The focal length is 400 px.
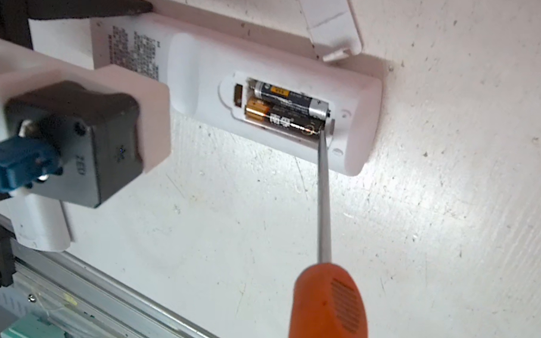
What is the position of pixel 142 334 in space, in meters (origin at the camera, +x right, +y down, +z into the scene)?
(-0.116, 0.146, 0.394)

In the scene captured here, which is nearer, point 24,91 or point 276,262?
point 24,91

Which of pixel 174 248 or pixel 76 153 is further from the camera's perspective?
pixel 174 248

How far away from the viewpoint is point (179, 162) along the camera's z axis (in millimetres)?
289

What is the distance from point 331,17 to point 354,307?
14.5 centimetres

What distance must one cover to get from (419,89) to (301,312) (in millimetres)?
132

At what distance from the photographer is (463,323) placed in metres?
0.222

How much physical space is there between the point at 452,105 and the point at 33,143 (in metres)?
0.170

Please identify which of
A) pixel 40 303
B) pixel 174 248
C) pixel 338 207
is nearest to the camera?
pixel 338 207

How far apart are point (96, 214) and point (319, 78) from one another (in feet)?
0.796

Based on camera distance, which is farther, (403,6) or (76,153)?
(403,6)

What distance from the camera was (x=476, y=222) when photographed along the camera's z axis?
19.8 cm

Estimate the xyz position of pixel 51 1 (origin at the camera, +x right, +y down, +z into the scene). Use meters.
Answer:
(-0.096, -0.070, 0.199)

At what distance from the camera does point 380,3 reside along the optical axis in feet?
0.612

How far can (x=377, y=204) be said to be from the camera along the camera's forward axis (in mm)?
224

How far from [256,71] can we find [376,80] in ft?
0.203

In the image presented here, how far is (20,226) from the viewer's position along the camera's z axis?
0.372 m

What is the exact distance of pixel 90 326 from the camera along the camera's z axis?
1.380 feet

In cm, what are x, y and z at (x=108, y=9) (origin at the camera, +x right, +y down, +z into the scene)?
(-8.1, -7.7, 22.4)

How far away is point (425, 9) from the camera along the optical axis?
17.7cm

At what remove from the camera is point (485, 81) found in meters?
0.174

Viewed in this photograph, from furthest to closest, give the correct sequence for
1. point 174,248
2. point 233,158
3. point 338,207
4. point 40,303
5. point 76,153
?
point 40,303 → point 174,248 → point 233,158 → point 338,207 → point 76,153

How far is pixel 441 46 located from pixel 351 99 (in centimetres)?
4.8
